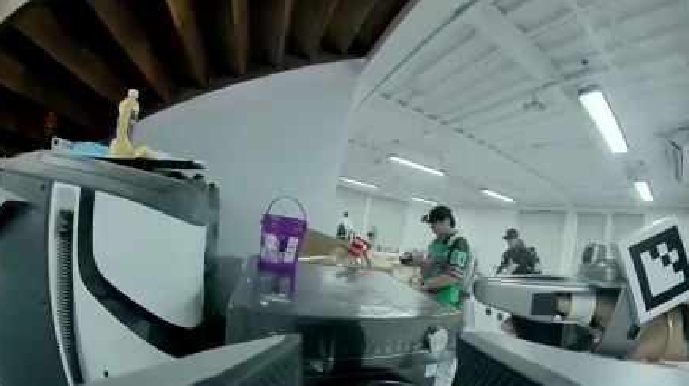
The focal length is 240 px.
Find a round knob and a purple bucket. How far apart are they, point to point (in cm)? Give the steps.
Round knob: pixel (434, 337), depth ≈ 56.4 cm
Purple bucket: pixel (284, 233), depth ≈ 74.7 cm
Difference across the image ≈ 51.7 cm
Depth difference = 74.7 − 56.4 = 18.3 cm
Straight-line distance = √(difference across the image² + depth difference²) = √(51.7² + 18.3²) = 54.8 cm
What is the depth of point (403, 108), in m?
2.901
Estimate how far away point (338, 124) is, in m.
1.921
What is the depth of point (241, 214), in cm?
162.6
